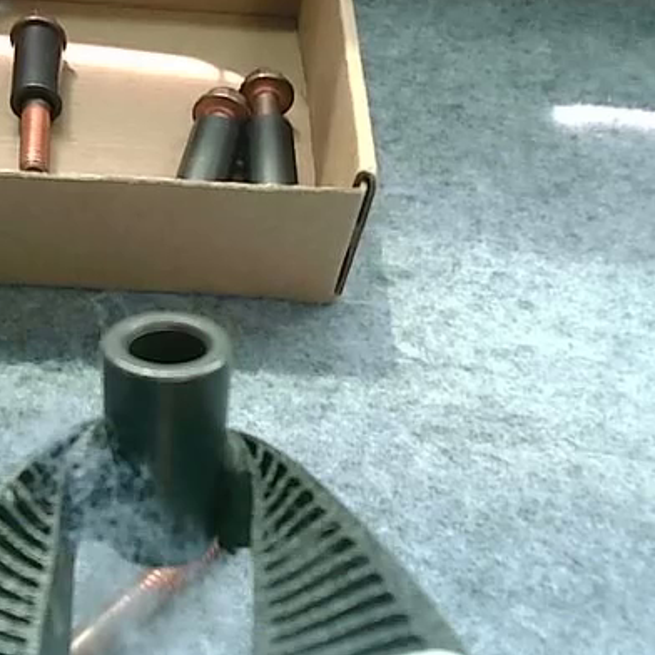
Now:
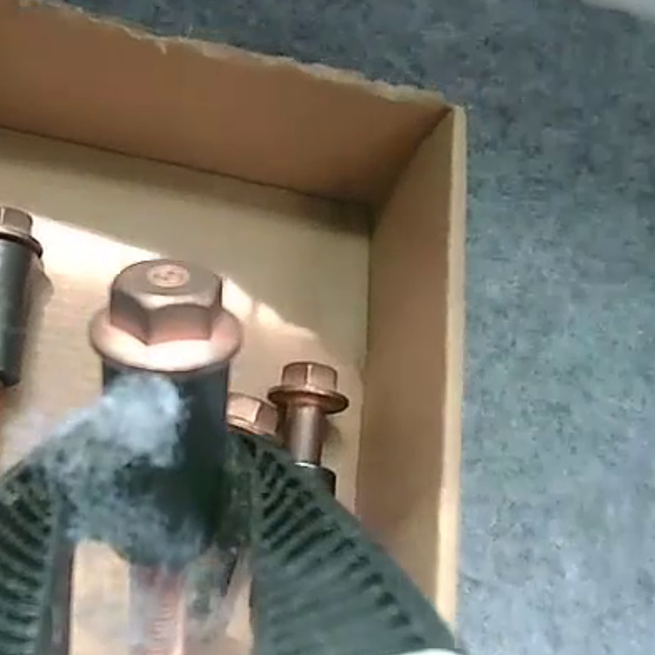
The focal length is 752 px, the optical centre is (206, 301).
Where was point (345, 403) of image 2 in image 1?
[291, 94]
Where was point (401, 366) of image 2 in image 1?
[323, 50]
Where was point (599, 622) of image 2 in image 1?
[509, 212]
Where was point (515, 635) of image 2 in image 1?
[447, 223]
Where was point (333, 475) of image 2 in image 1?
[291, 129]
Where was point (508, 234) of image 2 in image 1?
[399, 23]
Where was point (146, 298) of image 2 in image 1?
moved
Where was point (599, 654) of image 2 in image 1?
[512, 229]
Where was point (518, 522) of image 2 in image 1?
[437, 166]
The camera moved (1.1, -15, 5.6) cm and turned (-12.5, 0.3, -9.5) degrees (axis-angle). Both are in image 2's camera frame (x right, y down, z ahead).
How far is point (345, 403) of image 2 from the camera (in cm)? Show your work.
Same point in image 1: (291, 94)
Lens distortion: small
Corrected for the turn = (291, 94) rotated by (12.5, -0.3, 9.5) degrees = (345, -77)
Parallax in y = -77 - 403 = -480 px
Pixels from centre = -77 - 301 = -378 px
Depth = (focal length × move down - pixels from centre × move ahead) / parallax = (752 × (-15) - (-378) × 5.6) / (-480) = (-11280 - (-2116.8)) / (-480) = -9163.2 / (-480) = 19.1 cm
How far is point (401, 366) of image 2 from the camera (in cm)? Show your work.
Same point in image 1: (323, 50)
Lens distortion: small
Corrected for the turn = (323, 50) rotated by (12.5, -0.3, 9.5) degrees = (389, -123)
Parallax in y = -123 - 366 = -489 px
Pixels from centre = -123 - 301 = -424 px
Depth = (focal length × move down - pixels from centre × move ahead) / parallax = (752 × (-15) - (-424) × 5.6) / (-489) = (-11280 - (-2374.4)) / (-489) = -8905.6 / (-489) = 18.2 cm
